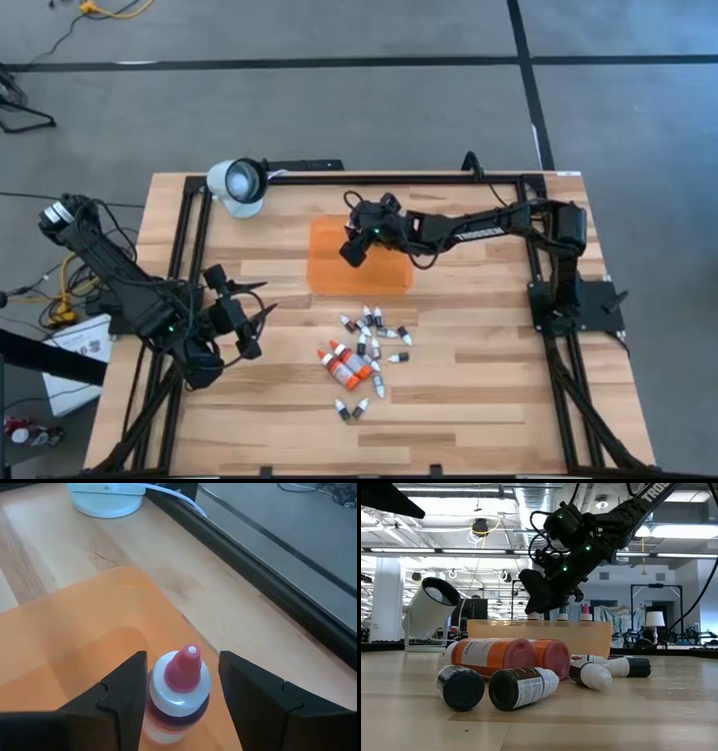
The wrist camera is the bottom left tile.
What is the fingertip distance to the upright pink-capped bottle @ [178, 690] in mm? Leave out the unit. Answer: 14
